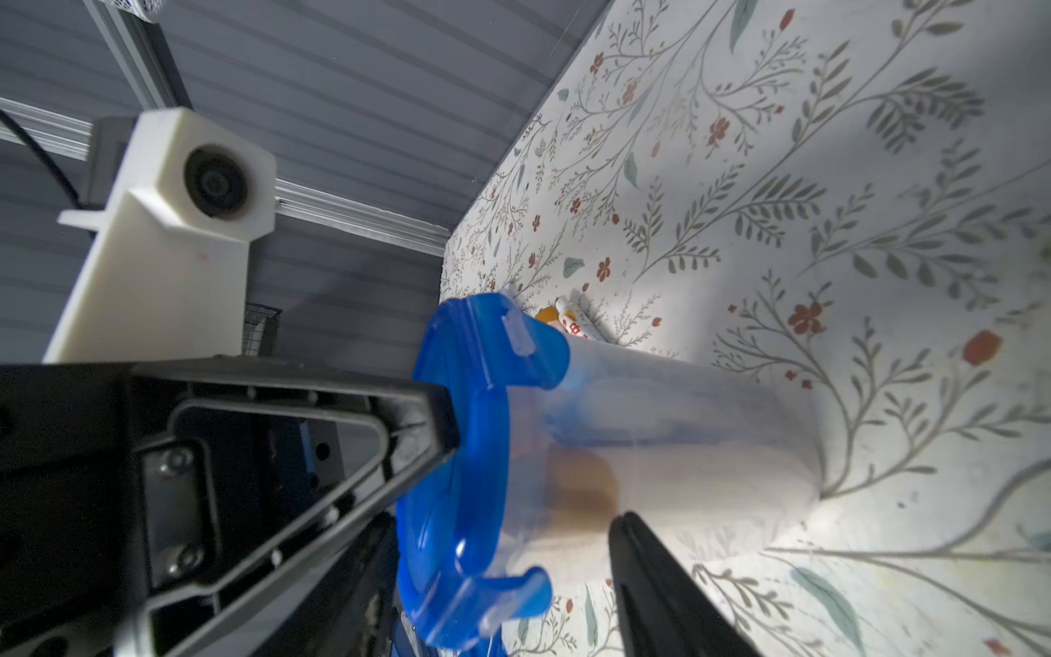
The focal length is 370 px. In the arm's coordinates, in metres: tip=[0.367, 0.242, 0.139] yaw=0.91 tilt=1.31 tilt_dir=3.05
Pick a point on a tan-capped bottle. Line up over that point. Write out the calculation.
Tan-capped bottle: at (581, 490)
Where the gripper would land: (511, 532)
Offset right in the image ≈ 0.017 m
Offset up in the image ≈ 0.009 m
Image right, in the arm's axes = (cos(yaw), sin(yaw)) = (cos(0.91), sin(0.91)) = (0.614, 0.790)
Image up, in the arm's axes = (-sin(yaw), cos(yaw)) = (-0.790, 0.614)
Move = offset right × image right + offset up × image up = 0.017 × (0.614, 0.790) + 0.009 × (-0.790, 0.614) = (0.003, 0.019) m
Target = tip + move = (0.367, 0.242) + (0.003, 0.019) = (0.370, 0.261) m
Distance to move = √(0.003² + 0.019²) = 0.019 m
Lined up already (within 0.02 m)? 0.019 < 0.02, so yes
